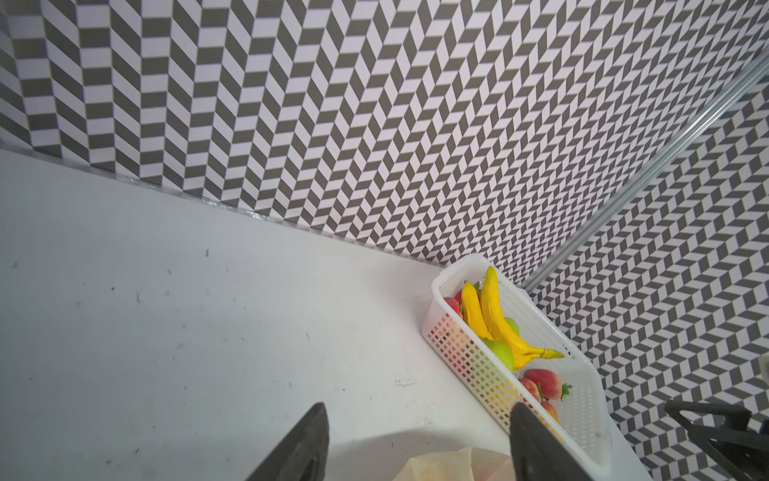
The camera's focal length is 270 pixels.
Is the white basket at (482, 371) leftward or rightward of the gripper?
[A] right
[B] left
[A]
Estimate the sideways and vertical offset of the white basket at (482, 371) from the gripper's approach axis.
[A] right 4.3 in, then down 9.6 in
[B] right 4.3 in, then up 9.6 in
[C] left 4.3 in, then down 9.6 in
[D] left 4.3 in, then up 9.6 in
[A]
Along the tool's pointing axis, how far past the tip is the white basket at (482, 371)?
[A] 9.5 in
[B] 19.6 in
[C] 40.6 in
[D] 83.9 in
[A]
